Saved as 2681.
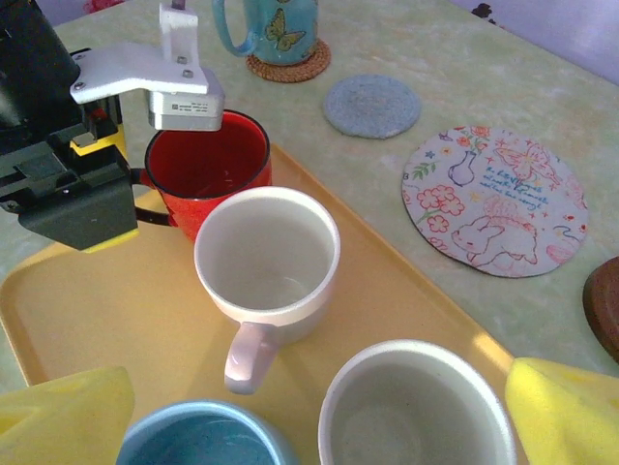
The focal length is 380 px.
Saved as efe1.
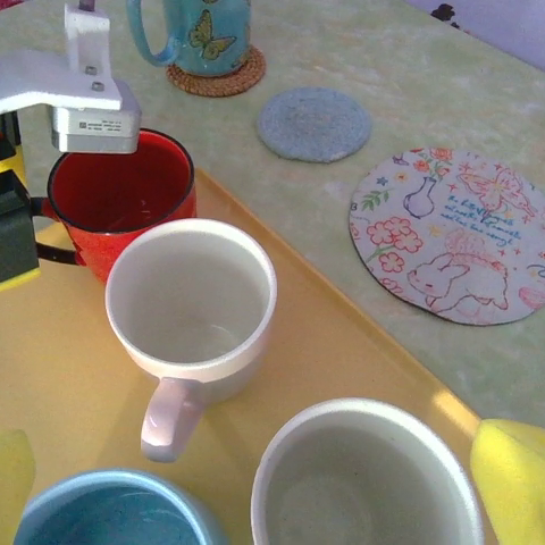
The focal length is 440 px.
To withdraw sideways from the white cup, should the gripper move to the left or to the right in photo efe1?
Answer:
left
